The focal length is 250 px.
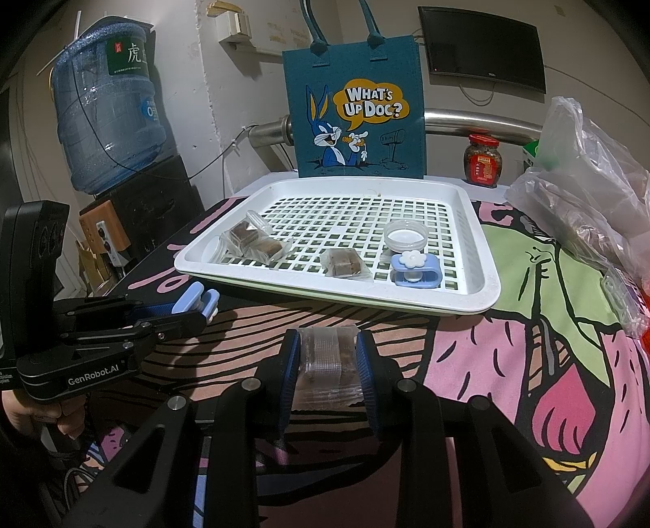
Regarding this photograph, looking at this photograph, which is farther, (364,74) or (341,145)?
(341,145)

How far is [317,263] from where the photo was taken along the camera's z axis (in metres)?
0.241

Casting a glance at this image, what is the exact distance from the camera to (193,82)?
15.68 inches

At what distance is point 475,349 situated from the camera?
0.491 feet

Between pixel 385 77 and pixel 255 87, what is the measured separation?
1.293 feet

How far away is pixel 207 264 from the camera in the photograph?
0.733 feet

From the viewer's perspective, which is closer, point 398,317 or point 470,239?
point 398,317

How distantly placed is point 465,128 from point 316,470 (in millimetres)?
583

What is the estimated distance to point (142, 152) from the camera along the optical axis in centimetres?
37.7

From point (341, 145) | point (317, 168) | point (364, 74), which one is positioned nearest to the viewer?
point (364, 74)

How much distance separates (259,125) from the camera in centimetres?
56.8

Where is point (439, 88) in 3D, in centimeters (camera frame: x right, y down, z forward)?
(67.0, -104.6, 109.7)

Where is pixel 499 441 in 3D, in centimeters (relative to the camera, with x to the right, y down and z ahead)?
(5.1, 5.2, 4.5)

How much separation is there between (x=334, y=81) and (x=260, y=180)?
0.981ft

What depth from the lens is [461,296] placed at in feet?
0.491

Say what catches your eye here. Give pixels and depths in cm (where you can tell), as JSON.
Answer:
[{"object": "clip", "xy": [196, 303], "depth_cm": 16.8}, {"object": "clear plastic-wrapped brown snack cube", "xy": [325, 356]}]

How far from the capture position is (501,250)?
0.776ft

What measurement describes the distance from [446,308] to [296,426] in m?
0.120
